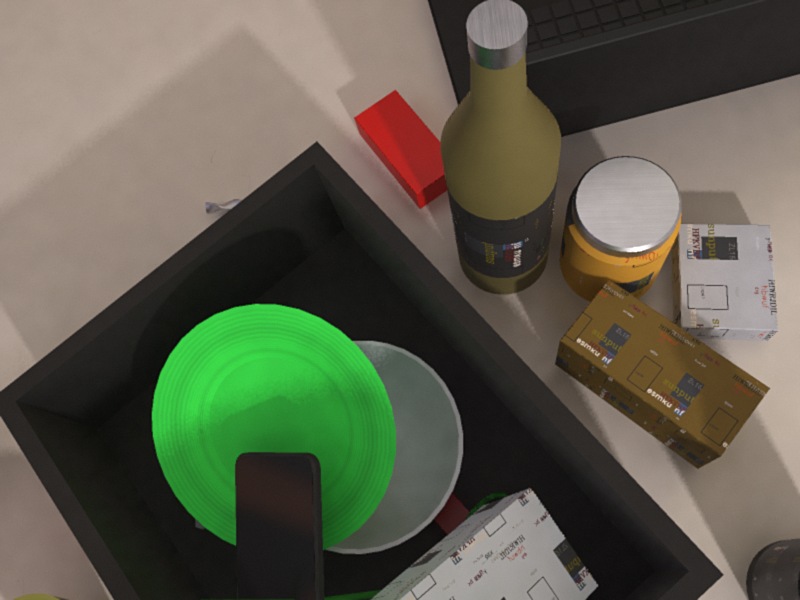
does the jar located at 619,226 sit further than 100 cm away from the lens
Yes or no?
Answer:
No.
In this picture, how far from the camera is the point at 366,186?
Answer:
About 71.1 cm.
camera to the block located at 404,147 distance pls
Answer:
About 68.5 cm.
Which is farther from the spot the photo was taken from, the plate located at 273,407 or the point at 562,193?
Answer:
The point at 562,193.
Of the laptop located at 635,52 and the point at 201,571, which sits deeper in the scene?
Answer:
The point at 201,571.
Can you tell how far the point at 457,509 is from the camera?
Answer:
About 59.0 cm.
